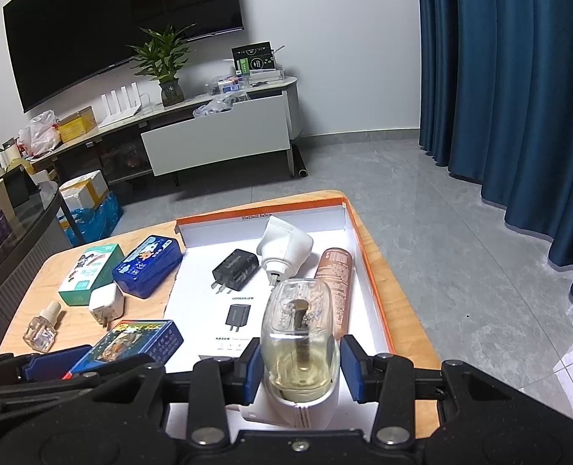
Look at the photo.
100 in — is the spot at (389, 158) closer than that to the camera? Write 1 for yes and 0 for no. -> 1
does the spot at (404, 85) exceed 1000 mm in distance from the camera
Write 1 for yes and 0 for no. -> 1
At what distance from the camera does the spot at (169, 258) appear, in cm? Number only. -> 40.7
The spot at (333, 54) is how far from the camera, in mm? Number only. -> 1498
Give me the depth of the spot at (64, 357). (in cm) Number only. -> 15.9
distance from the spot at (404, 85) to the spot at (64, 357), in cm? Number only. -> 189.5
